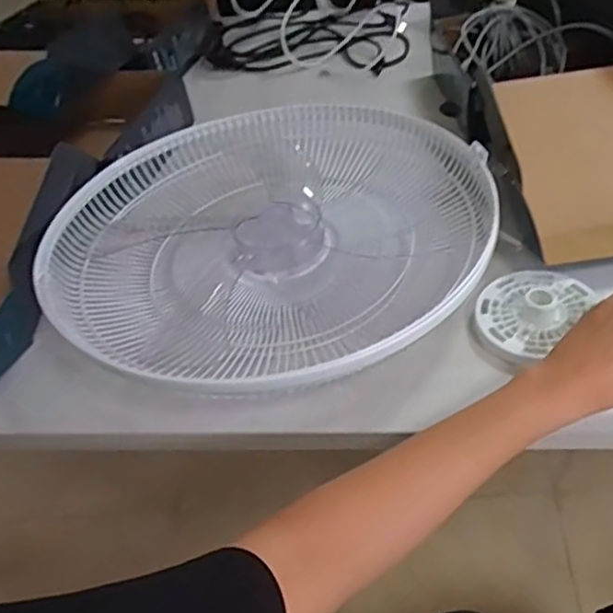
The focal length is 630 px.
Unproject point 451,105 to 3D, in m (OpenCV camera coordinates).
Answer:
(0.218, -0.299, 0.935)

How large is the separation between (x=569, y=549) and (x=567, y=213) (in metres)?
0.86

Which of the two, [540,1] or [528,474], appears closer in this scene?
[540,1]

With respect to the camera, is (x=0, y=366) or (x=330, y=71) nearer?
(x=0, y=366)

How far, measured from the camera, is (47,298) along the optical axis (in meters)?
0.65

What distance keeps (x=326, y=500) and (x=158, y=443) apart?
214 mm

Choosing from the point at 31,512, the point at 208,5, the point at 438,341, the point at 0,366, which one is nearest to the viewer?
the point at 438,341

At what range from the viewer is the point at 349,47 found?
114.5cm

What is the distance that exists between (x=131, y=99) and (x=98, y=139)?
84mm

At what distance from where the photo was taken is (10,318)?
0.64 meters

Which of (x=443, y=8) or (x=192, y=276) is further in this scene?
(x=443, y=8)

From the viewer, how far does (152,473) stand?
5.123ft

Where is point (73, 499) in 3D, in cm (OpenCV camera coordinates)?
(-55.0, 46.4, 156.7)

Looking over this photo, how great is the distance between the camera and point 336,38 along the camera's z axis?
1203mm

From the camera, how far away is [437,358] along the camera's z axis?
577mm

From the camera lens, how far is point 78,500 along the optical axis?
5.154 feet

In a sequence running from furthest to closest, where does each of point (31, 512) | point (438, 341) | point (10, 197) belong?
point (31, 512) > point (10, 197) > point (438, 341)

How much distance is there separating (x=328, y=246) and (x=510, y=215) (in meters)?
0.20

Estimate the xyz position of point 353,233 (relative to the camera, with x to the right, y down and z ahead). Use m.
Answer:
(0.053, -0.077, 0.674)

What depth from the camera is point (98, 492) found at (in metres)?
1.57

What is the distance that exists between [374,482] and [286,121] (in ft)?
1.80

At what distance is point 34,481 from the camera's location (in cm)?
154.8

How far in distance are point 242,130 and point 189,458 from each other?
3.140ft
